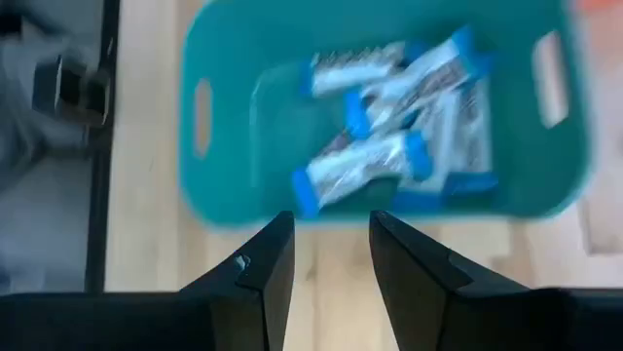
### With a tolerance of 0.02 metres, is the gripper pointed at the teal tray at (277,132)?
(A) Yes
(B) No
(B)

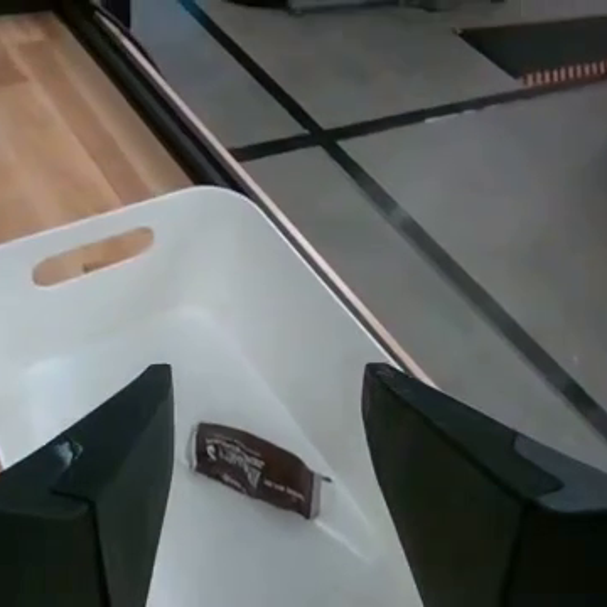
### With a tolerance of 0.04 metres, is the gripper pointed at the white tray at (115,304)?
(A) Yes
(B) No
(B)

